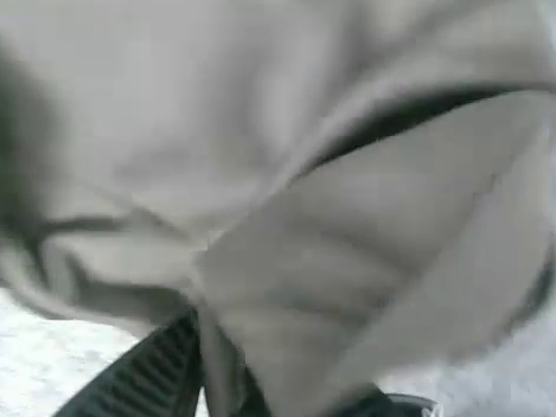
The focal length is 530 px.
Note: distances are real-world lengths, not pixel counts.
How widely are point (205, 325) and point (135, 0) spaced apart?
77 mm

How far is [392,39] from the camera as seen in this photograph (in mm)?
126

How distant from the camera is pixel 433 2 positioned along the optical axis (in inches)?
4.80

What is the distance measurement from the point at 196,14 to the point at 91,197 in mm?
61

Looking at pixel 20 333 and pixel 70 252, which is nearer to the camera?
pixel 70 252

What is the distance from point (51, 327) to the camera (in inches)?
7.55

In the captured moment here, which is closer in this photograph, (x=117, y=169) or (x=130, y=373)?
(x=130, y=373)

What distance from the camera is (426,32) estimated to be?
12.5 centimetres

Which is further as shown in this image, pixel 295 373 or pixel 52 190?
pixel 52 190

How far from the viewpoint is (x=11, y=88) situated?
0.14 metres

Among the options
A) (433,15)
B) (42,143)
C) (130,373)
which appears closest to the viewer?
(130,373)

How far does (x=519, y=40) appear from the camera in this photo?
0.411 ft

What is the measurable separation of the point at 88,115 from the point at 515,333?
149mm

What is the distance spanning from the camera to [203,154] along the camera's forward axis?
0.14m

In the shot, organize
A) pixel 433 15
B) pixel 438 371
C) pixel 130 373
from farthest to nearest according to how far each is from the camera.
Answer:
pixel 438 371 → pixel 433 15 → pixel 130 373

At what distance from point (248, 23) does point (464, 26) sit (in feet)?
0.16

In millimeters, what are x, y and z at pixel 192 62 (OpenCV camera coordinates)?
(-21, -36, 133)

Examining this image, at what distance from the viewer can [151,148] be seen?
0.477ft

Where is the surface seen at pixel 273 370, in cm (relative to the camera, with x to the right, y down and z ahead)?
(-0.1, 3.2, 10.5)

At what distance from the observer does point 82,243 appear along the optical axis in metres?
0.16

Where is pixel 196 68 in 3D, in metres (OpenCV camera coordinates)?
(-0.020, -0.035, 0.134)
